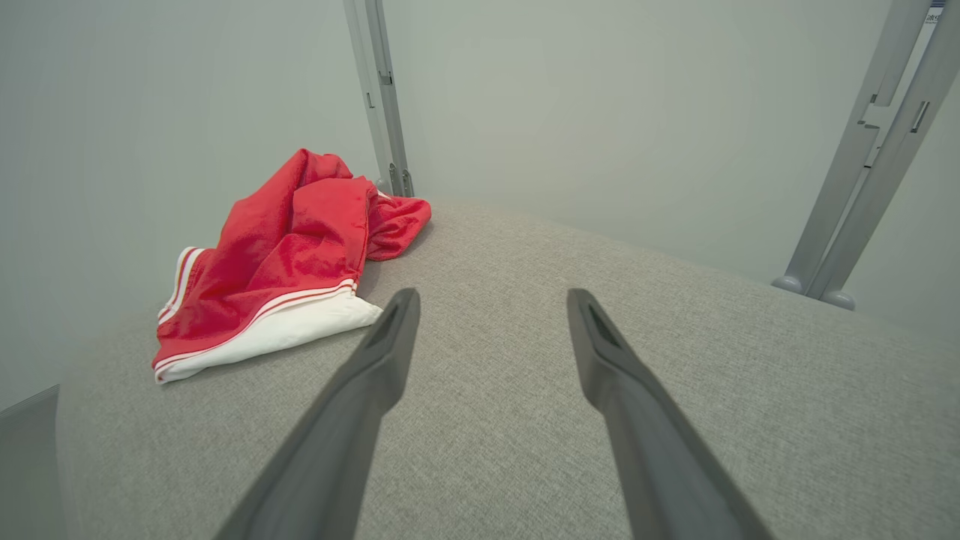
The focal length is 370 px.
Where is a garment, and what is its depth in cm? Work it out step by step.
Position in the image: (265, 298)
Edge pixels: (176, 380), (381, 192)
Apparent size = √((381 - 176)² + (380 - 192)²) = 278 px
True size ≈ 23.5 cm
Depth = focal length · true size / apparent size = 370 · 23.5 / 278 = 31.3 cm
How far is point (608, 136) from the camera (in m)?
0.66
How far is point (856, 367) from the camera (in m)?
0.24
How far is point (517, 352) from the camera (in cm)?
26.7
